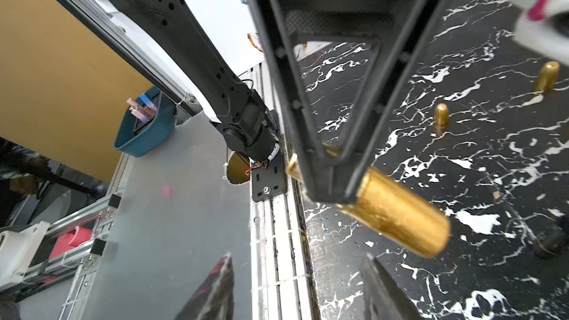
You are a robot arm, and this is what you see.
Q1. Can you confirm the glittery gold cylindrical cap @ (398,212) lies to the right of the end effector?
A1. yep

